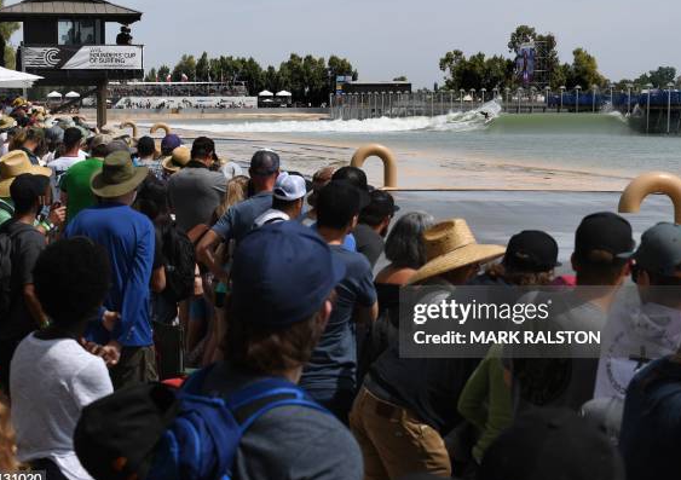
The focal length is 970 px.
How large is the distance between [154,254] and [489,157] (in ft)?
150

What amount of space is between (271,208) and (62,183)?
2.19m

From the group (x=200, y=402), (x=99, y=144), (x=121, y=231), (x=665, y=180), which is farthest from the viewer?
(x=99, y=144)

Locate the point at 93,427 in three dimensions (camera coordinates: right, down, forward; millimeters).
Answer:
(-576, 438, 2269)

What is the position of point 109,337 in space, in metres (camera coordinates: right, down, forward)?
(-1.20, 0.51, 5.03)

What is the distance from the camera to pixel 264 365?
91.2 inches

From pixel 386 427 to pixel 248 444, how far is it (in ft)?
6.56

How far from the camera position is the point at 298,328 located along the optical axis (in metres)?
2.38

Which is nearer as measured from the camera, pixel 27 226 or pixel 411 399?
pixel 411 399

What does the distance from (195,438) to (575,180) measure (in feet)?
87.9

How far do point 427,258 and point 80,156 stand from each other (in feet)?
20.2

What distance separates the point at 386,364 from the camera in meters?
4.15

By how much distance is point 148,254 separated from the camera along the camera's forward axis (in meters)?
5.14

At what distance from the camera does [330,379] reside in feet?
14.2

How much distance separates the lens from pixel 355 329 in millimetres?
4628

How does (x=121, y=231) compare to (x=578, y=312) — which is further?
(x=121, y=231)

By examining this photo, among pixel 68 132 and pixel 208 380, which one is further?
pixel 68 132

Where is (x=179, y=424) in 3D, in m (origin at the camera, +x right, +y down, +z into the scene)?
(-0.36, 0.42, 2.18)

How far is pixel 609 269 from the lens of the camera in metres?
3.53

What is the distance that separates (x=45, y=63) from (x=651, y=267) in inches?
1714

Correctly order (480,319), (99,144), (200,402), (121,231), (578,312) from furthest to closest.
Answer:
(99,144) → (121,231) → (480,319) → (578,312) → (200,402)

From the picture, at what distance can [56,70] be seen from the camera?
4339 cm

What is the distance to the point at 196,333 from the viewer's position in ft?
24.4
